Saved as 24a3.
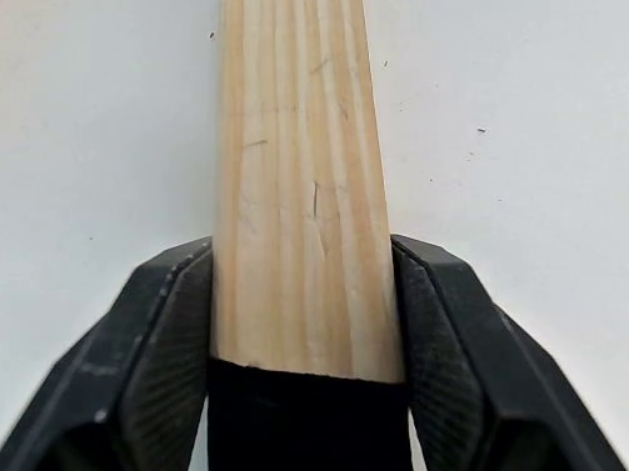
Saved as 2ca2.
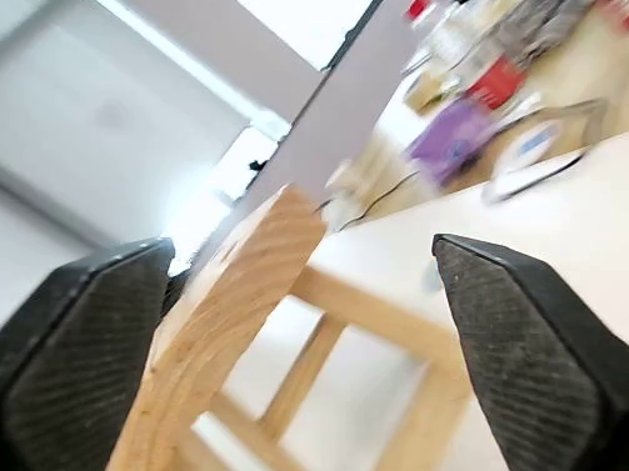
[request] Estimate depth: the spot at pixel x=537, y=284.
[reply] 0.067 m
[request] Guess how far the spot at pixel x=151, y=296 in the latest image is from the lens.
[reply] 0.085 m
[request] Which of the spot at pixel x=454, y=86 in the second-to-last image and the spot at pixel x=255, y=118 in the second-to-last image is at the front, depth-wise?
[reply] The spot at pixel x=255, y=118 in the second-to-last image
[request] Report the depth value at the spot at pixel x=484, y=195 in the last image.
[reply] 0.485 m
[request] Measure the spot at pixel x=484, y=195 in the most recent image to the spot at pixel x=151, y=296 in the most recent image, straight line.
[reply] 0.476 m
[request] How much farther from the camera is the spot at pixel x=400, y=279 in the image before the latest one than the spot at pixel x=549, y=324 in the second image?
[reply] 0.021 m
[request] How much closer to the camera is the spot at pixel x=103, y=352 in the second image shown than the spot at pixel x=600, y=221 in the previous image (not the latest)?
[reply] 0.036 m
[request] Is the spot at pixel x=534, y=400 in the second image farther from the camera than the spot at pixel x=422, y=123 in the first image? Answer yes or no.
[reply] No
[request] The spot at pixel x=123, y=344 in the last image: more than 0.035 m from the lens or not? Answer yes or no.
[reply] Yes
